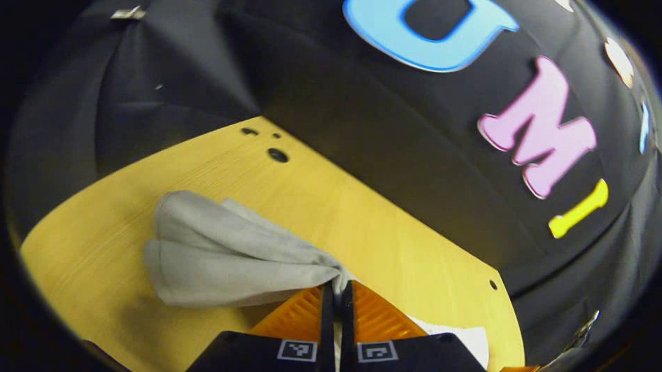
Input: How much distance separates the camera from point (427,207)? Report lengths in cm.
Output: About 58.4 cm.
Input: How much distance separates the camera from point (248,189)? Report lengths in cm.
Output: About 36.9 cm.
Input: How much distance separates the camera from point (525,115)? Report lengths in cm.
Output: About 31.0 cm.
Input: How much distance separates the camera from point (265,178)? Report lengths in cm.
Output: About 42.0 cm.
